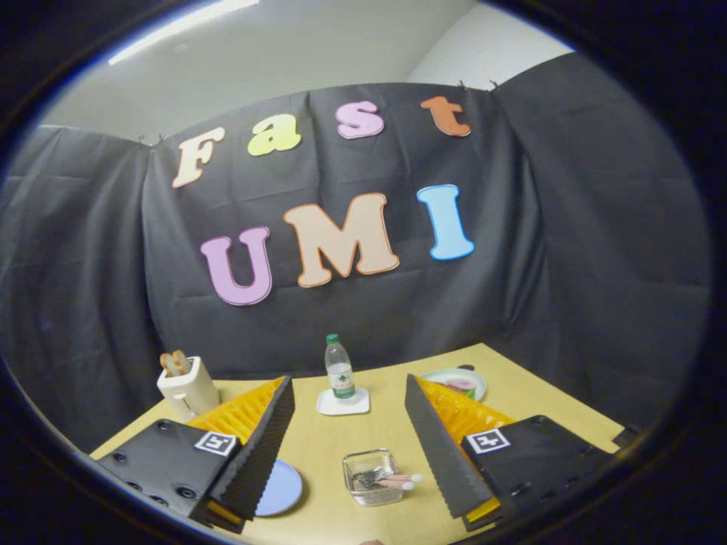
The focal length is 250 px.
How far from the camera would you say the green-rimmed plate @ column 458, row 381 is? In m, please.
About 0.532 metres from the camera.
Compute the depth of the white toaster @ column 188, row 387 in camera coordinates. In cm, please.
43.8 centimetres from the camera.
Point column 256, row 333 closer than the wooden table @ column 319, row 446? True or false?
False
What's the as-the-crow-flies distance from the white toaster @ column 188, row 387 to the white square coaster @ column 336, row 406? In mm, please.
approx 393 millimetres
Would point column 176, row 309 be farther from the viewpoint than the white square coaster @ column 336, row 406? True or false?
True
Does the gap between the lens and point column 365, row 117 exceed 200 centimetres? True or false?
False
